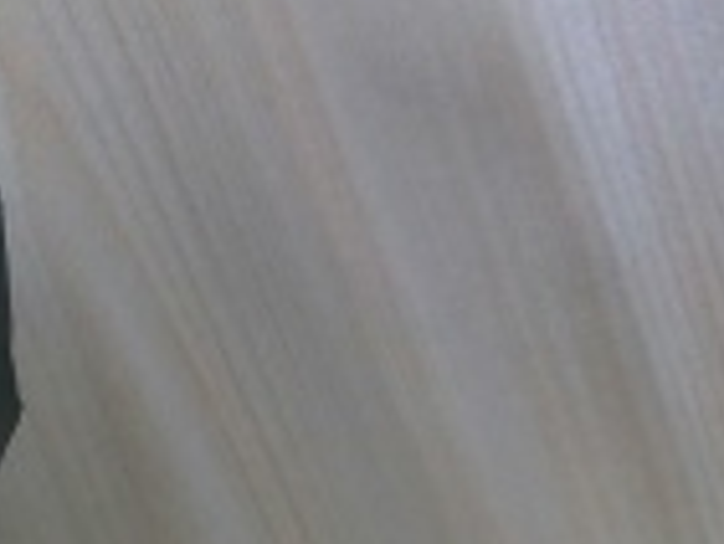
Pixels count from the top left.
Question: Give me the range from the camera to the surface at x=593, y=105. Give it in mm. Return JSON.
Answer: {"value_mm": 157}

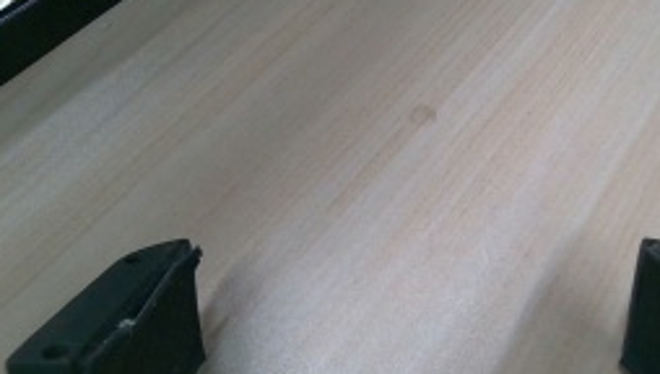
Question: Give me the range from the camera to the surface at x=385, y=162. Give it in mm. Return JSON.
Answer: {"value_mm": 124}

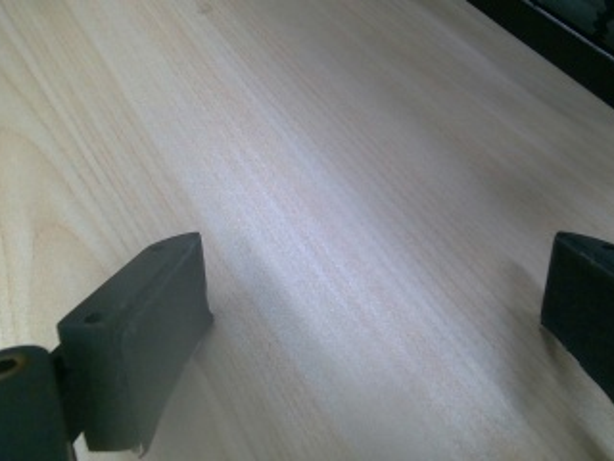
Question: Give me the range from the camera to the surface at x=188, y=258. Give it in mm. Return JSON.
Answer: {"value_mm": 81}

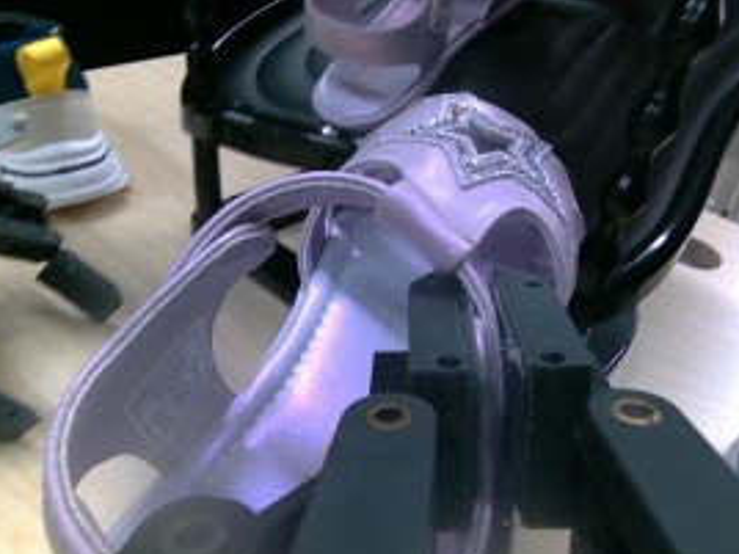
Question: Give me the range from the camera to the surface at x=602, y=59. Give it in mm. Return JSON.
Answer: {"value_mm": 299}

